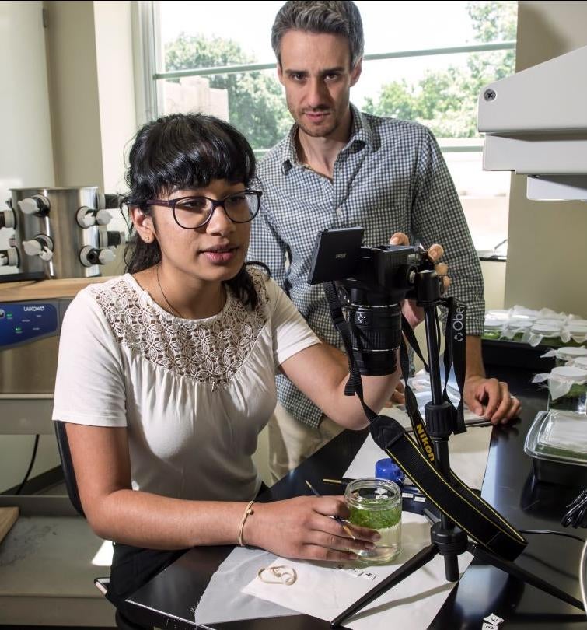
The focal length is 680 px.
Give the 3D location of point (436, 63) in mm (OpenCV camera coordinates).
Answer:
(578, -1017, 2742)

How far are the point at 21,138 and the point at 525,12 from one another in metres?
2.02

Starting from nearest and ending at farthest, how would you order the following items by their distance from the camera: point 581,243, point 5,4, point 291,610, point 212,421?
point 291,610 < point 212,421 < point 581,243 < point 5,4

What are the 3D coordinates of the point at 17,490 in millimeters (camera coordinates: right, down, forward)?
(-1134, 720, 2787)

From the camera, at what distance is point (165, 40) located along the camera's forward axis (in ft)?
10.3

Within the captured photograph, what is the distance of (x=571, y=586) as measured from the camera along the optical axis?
2.90 feet

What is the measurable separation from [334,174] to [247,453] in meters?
0.77

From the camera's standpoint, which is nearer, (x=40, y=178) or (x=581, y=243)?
(x=581, y=243)

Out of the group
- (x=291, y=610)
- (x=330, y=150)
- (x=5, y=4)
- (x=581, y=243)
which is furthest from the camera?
(x=5, y=4)

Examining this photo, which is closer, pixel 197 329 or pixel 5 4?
pixel 197 329

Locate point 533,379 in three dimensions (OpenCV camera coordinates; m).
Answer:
(0.59, 0.16, 1.67)

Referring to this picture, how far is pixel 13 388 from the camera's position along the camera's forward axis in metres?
1.95

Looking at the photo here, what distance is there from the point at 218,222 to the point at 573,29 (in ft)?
4.83

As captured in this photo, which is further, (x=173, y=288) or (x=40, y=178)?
(x=40, y=178)

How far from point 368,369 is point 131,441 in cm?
53

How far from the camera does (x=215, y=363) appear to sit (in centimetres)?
131

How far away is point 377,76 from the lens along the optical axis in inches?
112

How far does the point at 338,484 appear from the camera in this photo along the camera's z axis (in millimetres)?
1177

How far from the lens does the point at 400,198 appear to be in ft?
5.77

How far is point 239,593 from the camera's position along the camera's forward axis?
881 millimetres

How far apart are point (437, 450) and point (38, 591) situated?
5.61 feet

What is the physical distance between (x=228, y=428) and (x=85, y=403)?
293mm

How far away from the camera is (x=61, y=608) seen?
6.97 ft
